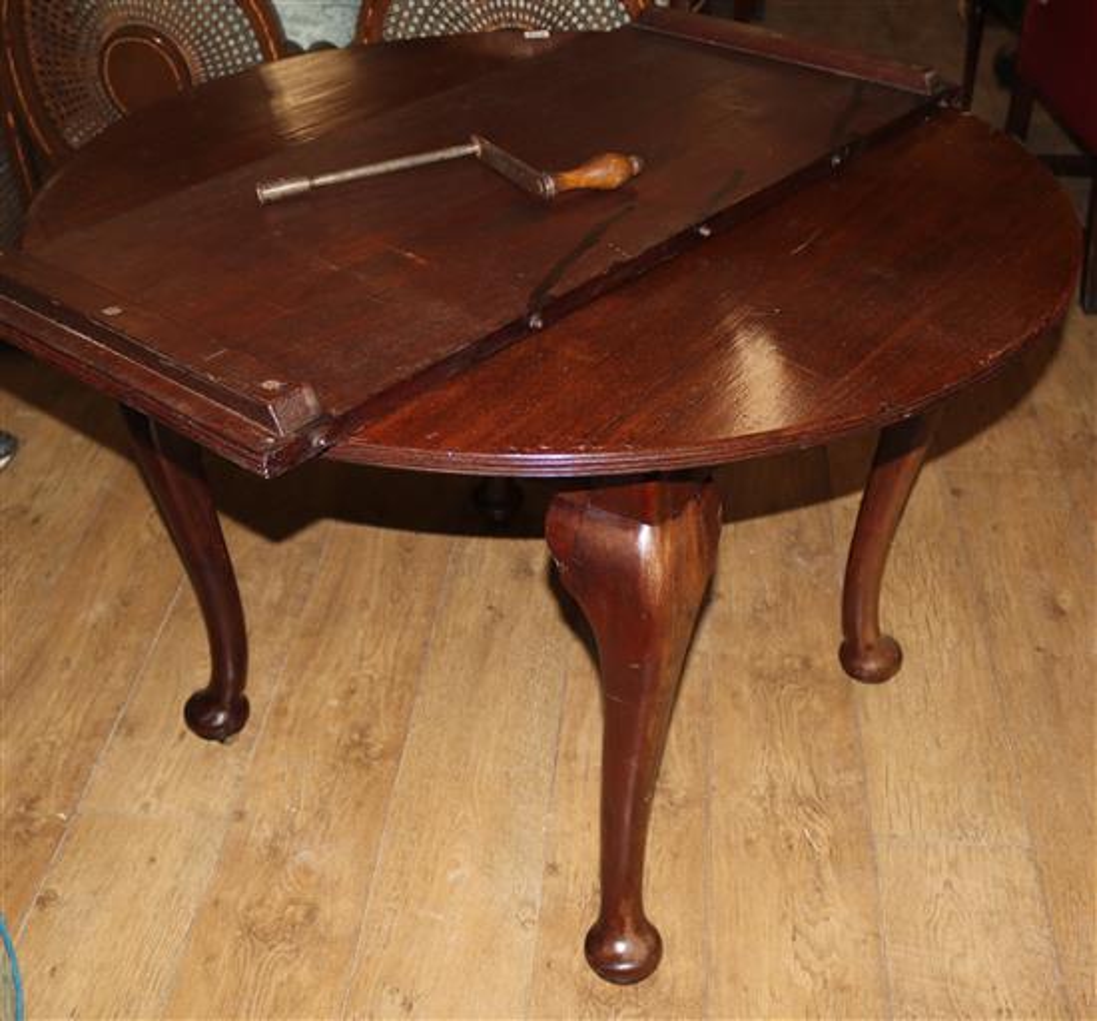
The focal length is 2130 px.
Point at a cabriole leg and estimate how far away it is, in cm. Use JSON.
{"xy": [639, 669], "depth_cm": 244.5}
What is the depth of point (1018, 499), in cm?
359.4
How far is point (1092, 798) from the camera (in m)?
3.000
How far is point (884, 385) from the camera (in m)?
2.269
